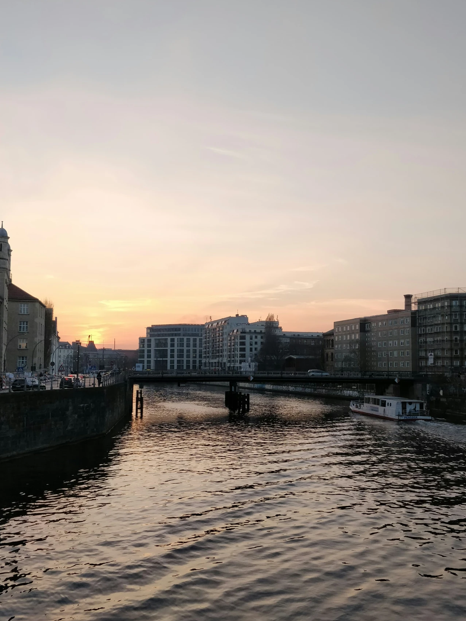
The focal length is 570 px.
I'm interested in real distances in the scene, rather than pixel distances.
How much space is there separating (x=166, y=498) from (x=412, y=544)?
12466 mm

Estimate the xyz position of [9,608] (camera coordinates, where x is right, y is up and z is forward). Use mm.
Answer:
(-6237, -8330, 15600)

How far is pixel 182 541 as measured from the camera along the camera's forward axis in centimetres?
2147

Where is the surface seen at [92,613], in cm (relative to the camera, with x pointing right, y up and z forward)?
(-385, -832, 1530)

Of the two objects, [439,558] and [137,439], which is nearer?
[439,558]

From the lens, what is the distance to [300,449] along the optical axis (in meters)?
47.1

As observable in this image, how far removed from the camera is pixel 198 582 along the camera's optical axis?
57.5 ft

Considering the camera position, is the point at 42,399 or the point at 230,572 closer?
the point at 230,572

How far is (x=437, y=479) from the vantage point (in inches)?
1357

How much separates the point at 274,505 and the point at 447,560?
9.40 meters

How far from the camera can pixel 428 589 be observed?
17.2 meters

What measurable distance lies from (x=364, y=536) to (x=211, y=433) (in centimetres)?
3697

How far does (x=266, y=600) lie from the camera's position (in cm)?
1632

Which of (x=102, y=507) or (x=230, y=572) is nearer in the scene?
(x=230, y=572)

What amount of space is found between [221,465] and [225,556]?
746 inches

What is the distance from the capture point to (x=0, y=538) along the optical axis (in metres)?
21.5

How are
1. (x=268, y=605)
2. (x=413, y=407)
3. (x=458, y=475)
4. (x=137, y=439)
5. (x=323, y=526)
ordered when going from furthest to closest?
(x=413, y=407) > (x=137, y=439) > (x=458, y=475) > (x=323, y=526) > (x=268, y=605)

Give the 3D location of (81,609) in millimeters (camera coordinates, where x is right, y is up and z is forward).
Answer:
(-4216, -8333, 15529)

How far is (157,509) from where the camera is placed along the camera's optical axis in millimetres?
26521

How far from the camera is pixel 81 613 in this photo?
15.3 meters

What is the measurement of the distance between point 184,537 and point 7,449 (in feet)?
65.0

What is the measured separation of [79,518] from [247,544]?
26.3 ft

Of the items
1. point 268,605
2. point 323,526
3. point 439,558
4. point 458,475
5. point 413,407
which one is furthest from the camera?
point 413,407
